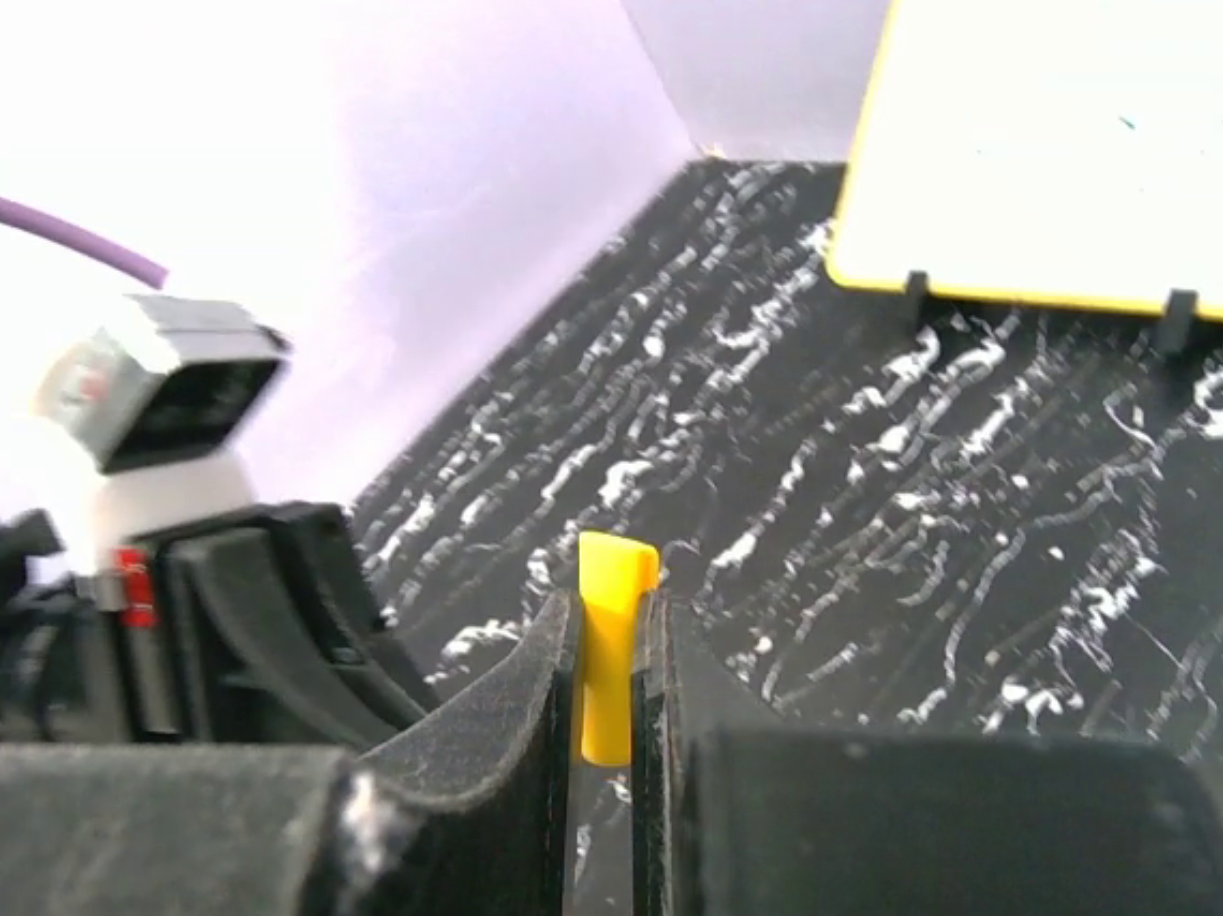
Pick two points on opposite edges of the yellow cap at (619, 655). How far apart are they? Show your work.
Physical size ≈ 4.1 cm
Endpoints: (619, 537), (619, 764)
Size in the image = 764 - 537 = 227 px
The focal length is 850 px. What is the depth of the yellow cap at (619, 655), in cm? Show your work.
Depth = focal length × physical size / size in the image = 850 × 4.1 / 227 = 15.4 cm
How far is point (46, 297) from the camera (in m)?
0.583
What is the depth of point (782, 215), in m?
0.697
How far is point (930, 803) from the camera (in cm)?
3.3
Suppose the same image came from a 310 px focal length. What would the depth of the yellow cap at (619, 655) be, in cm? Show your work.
Depth = focal length × physical size / size in the image = 310 × 4.1 / 227 = 5.6 cm
